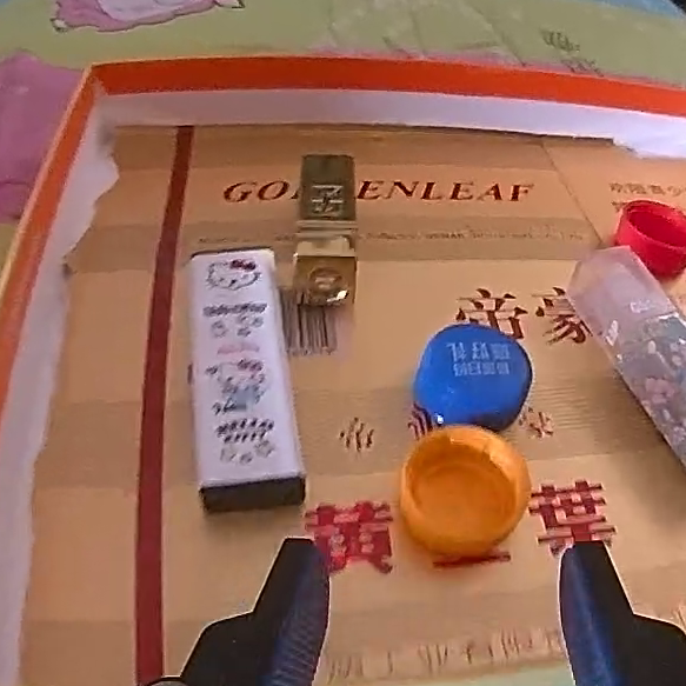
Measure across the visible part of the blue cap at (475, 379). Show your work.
True size ~ 2.9 cm
Edges: (418, 366), (528, 391)
Size in pixels = sqrt((528 - 418)**2 + (391 - 366)**2) = 113 px
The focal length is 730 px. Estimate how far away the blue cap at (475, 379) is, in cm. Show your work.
Depth = focal length * true size / size in pixels = 730 * 2.9 / 113 = 18.7 cm
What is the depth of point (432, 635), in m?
0.15
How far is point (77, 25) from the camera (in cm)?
32.5
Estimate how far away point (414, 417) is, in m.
0.19
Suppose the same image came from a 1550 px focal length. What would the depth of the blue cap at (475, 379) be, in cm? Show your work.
Depth = focal length * true size / size in pixels = 1550 * 2.9 / 113 = 39.8 cm
